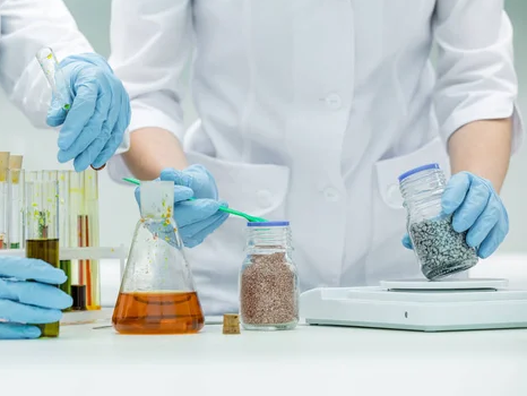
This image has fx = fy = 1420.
Relative to the camera, the plastic scoop @ [221, 208] sits at a depth of 1.71m.
Judging by eye, the erlenmeyer flask @ [157, 273] is 1.52m from the camera.
The direct distance between the point at [138, 23] and the clear plastic jar @ [433, 224] works out to 0.64m.
The erlenmeyer flask @ [157, 273] and the plastic scoop @ [221, 208] sit about 0.21m from each other.
The depth of the test tube @ [42, 226] is 1.61m.
The camera sees the point at [70, 131] at a depth of 1.73m.
